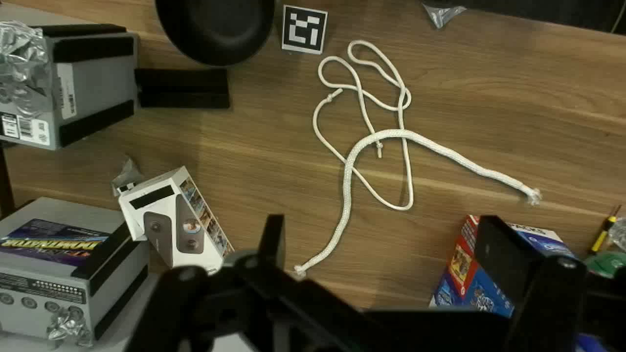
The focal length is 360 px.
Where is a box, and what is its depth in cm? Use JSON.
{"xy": [170, 218], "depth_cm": 66.8}
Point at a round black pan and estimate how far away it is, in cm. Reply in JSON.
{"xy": [218, 30], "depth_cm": 58.2}
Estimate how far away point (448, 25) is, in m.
0.550
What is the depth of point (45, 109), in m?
0.442
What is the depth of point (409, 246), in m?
0.719
